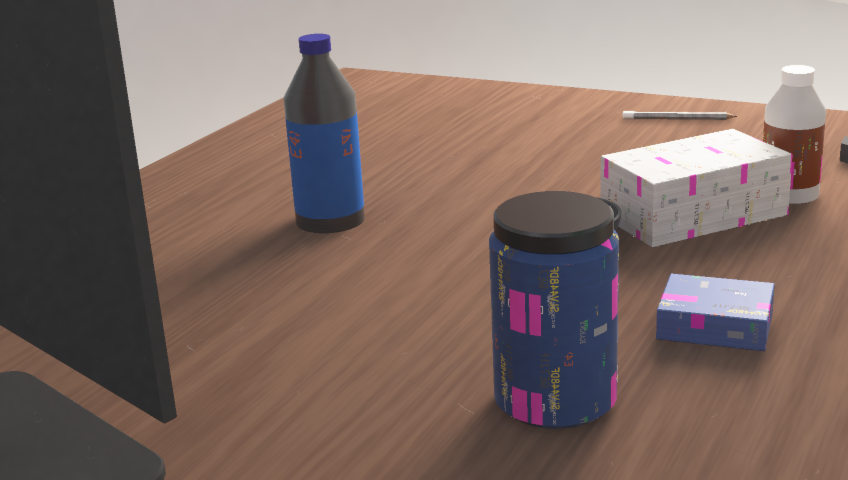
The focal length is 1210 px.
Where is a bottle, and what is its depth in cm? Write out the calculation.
Position in the image: (323, 142)
Opposite edges: (314, 34), (330, 232)
Size in pixels = sqrt((330 - 314)^2 + (232 - 34)^2) = 199 px
Actual size: about 19.1 cm
Distance from the camera = focal length * actual size / size in pixels = 1210 * 19.1 / 199 = 116.1 cm
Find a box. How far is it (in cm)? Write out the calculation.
Position in the image: (715, 312)
Opposite edges: (659, 305), (771, 317)
Size in pixels = sqrt((771 - 659)^2 + (317 - 305)^2) = 113 px
Actual size: about 8.4 cm
Distance from the camera = focal length * actual size / size in pixels = 1210 * 8.4 / 113 = 89.9 cm
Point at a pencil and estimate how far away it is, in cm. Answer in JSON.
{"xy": [678, 115], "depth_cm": 144.8}
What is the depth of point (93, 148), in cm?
55.7
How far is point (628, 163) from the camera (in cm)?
113.7
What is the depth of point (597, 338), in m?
0.811
